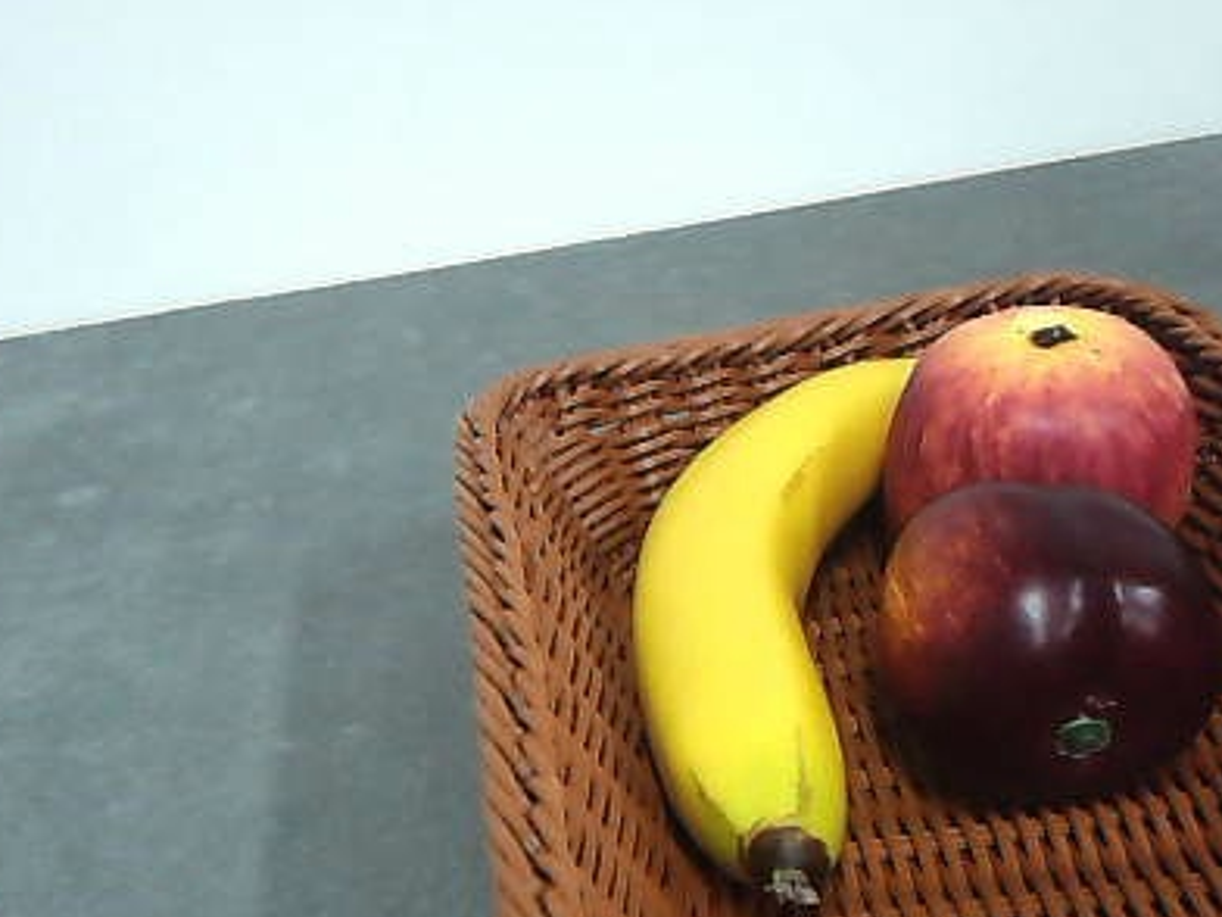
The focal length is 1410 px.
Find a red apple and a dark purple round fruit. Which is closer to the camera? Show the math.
Red apple: at (1045, 394), depth ~ 31.2 cm
Dark purple round fruit: at (1045, 628), depth ~ 26.8 cm
Depths: 26.8 < 31.2
Closer to the camera: dark purple round fruit
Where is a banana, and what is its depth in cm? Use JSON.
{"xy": [740, 715], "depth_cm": 27.0}
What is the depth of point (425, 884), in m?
0.316
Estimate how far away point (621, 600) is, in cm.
37.7
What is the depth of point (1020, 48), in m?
0.677
